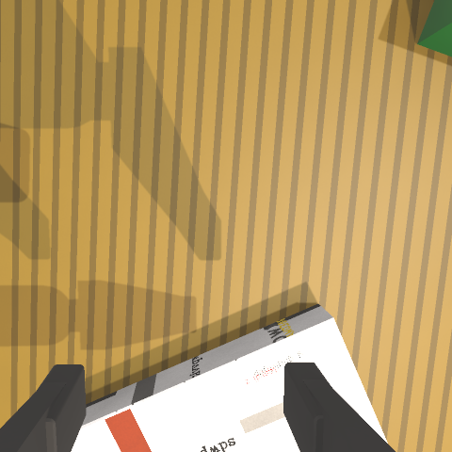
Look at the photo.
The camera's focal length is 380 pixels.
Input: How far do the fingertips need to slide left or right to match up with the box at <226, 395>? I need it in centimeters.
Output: The arm's lateral step to align the jaws with the box at <226, 395> is 1.8 cm right.
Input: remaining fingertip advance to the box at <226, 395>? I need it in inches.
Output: Moving straight along its axis, the tool tip reaches the level of the box at <226, 395> after 1.7 in.
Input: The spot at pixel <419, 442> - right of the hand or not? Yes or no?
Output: Yes
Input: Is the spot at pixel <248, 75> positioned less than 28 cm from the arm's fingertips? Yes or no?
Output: Yes
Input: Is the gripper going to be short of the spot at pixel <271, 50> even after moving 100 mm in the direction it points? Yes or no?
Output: No
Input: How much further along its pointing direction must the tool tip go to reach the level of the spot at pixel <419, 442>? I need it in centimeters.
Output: Measured along the approach axis, the fingertips are short of the spot at pixel <419, 442> by 6.3 cm.
